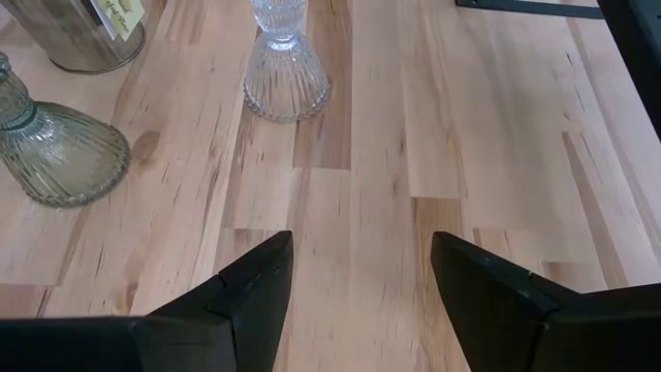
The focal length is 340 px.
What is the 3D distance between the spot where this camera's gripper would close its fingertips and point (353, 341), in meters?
0.123

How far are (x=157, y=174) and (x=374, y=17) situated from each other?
247 millimetres

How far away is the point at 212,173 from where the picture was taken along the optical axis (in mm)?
245

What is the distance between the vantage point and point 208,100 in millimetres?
272

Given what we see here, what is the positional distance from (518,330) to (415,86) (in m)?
0.261

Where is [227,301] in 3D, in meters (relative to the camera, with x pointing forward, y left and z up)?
(0.061, 0.020, -0.021)

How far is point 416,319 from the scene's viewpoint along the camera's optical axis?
0.699 feet

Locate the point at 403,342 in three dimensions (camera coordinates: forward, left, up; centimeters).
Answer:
(20.7, -4.3, -9.7)

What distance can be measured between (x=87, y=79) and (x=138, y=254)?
163mm

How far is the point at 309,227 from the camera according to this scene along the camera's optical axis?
0.233 m

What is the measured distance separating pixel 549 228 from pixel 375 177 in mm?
135

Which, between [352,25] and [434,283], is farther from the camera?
[352,25]

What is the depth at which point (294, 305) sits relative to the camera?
211 mm

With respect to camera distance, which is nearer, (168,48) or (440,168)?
(440,168)

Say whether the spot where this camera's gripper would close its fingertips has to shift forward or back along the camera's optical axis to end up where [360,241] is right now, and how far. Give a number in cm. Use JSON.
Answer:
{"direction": "forward", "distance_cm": 12.3}

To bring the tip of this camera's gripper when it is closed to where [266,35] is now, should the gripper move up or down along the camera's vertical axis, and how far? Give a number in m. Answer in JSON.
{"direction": "up", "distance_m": 0.121}

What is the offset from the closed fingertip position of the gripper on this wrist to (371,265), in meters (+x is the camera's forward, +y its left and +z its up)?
(0.117, -0.014, -0.034)

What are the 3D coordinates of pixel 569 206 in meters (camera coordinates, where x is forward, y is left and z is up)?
(0.256, -0.182, -0.015)

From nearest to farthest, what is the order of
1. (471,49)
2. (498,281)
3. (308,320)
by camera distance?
(498,281) → (308,320) → (471,49)

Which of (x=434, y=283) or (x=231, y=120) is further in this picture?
(x=231, y=120)

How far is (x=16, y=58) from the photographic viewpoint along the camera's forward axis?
27.6 cm

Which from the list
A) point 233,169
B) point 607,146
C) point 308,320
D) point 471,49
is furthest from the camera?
point 471,49

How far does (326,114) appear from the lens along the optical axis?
0.902 feet

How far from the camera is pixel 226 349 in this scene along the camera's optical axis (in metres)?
0.055

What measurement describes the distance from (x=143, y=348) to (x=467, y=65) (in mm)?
337

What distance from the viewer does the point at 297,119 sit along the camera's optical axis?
0.888 feet

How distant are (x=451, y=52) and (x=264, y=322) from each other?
0.316 m
